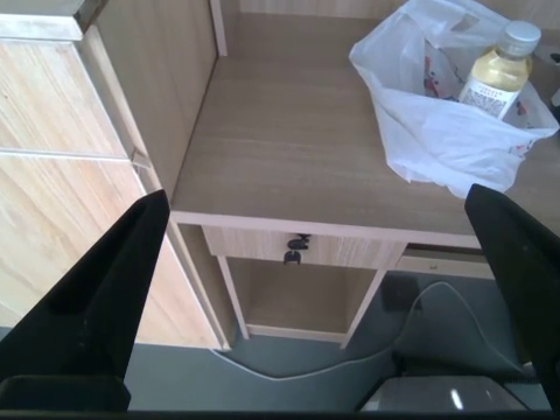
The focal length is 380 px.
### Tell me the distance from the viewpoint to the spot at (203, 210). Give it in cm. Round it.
50 centimetres

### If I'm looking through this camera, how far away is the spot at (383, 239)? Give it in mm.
498 millimetres

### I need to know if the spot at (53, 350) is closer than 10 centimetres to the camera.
yes

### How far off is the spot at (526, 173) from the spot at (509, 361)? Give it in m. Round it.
0.77 metres

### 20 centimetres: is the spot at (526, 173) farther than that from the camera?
yes

